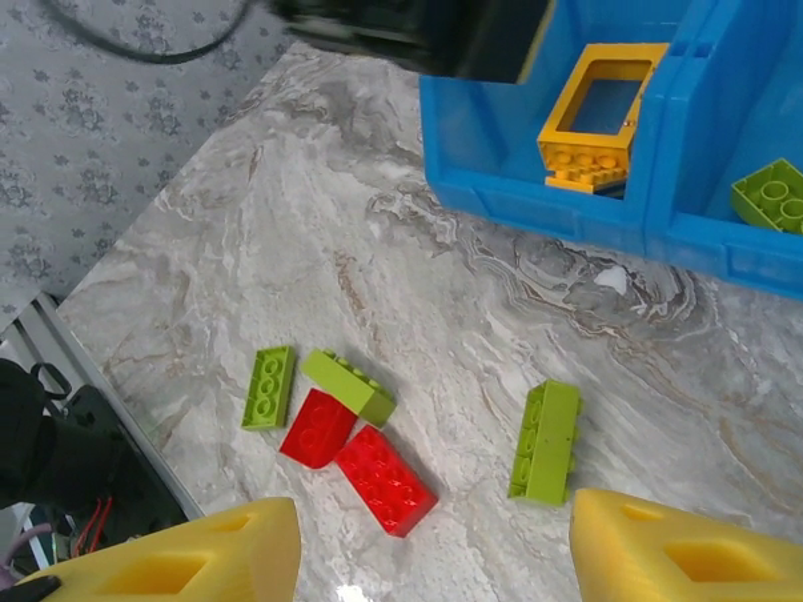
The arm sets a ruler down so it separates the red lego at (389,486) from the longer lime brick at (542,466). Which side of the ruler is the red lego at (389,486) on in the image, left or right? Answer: left
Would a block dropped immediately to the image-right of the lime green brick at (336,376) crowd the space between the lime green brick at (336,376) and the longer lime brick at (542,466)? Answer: yes
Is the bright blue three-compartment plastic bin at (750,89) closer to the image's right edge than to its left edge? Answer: yes
